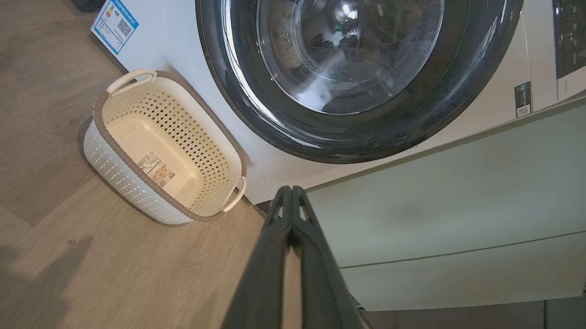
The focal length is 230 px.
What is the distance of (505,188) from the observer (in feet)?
1.573

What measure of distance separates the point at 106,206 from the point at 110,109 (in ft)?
0.611

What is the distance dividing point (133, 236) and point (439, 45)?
0.660m

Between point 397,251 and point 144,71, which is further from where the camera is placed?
point 397,251

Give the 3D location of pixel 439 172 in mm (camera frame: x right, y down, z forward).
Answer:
(328, 30, 490)

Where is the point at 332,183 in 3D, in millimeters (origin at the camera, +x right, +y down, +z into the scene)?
(105, 65, 587)

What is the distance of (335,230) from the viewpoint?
71.7 centimetres

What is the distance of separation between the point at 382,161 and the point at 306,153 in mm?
178

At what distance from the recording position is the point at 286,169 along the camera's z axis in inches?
23.29

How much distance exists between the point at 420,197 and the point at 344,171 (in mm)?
200

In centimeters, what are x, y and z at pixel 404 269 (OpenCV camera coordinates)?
(39.7, 39.2, 77.9)

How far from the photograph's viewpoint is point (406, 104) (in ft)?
1.354

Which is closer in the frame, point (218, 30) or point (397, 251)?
point (218, 30)

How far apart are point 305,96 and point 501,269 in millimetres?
802

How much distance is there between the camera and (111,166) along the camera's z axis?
36.9 centimetres

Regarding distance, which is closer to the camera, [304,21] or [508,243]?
[304,21]

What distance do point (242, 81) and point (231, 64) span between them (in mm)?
39

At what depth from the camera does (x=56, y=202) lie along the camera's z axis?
0.357 m

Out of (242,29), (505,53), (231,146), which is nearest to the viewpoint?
(505,53)

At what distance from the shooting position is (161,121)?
1.784ft

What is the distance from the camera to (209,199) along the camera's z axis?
544mm

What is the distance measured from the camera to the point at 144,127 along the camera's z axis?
0.531 metres

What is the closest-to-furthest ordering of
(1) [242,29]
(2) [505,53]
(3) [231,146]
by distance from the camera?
(2) [505,53]
(1) [242,29]
(3) [231,146]
